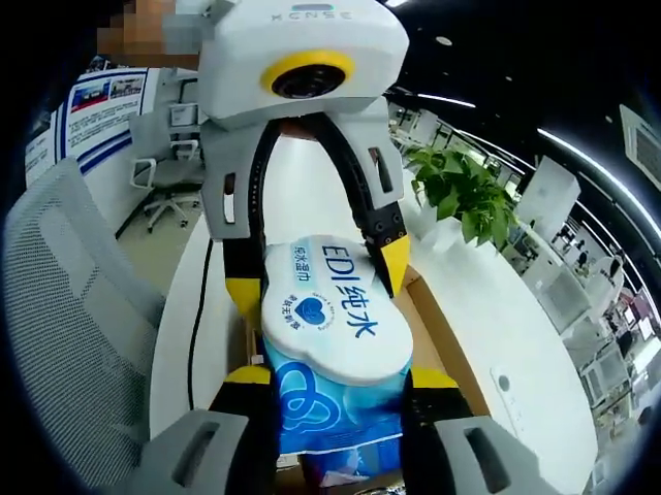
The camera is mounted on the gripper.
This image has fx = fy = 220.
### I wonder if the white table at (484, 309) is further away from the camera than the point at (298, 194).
no

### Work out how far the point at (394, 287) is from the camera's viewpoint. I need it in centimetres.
13.8 centimetres

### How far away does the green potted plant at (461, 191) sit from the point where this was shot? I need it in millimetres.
462 millimetres

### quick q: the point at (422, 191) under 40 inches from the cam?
yes

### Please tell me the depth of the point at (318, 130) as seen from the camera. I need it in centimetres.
9.9 centimetres

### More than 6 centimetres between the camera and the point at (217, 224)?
yes

